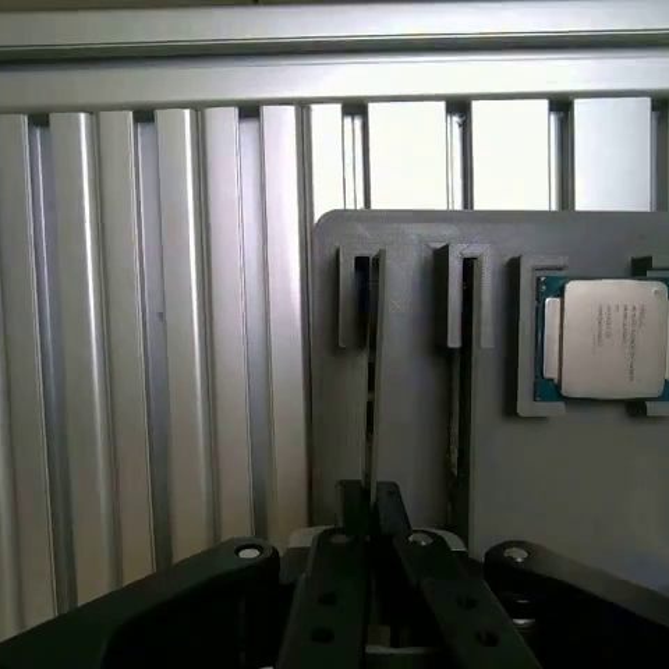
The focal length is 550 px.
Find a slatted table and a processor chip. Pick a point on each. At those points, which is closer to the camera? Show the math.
Slatted table: at (88, 350), depth ≈ 21.0 cm
Processor chip: at (609, 336), depth ≈ 18.8 cm
Compare the depths: 18.8 < 21.0
Closer to the camera: processor chip
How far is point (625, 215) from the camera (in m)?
0.199
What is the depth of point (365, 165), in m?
0.207
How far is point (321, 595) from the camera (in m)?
0.088
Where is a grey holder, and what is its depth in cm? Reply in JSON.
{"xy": [574, 530], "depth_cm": 20.6}
